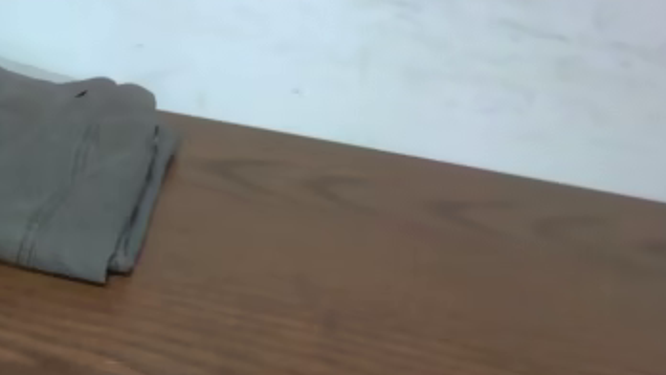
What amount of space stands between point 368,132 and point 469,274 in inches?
8.00

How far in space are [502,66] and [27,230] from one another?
0.44 metres

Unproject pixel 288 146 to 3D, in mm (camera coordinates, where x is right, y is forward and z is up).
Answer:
(-44, 588, 38)

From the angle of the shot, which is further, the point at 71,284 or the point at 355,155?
the point at 355,155

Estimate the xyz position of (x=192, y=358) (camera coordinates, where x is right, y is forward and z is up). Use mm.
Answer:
(-76, 326, -93)

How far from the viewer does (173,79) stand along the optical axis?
580 millimetres

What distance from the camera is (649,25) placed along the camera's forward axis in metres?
0.59

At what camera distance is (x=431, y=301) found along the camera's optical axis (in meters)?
0.43

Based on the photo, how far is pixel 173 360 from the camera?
0.32 meters

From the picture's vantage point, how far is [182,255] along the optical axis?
1.322 ft

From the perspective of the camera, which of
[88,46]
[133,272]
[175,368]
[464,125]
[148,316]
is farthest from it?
[464,125]

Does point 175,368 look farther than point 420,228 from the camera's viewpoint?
No

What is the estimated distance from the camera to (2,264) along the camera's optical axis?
0.35 m

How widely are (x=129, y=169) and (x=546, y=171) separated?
0.41 meters

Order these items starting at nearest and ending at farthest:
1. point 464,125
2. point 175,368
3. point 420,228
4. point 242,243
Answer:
1. point 175,368
2. point 242,243
3. point 420,228
4. point 464,125

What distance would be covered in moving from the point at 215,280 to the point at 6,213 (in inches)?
5.53

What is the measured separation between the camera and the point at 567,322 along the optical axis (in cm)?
44.6

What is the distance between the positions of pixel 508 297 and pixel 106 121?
34.7 cm

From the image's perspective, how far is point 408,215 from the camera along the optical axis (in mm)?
527

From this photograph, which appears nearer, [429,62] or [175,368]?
[175,368]

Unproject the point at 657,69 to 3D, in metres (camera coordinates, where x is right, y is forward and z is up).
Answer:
(0.293, 0.613, 0.106)

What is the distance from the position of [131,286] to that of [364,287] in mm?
154

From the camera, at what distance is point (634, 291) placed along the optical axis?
504 mm
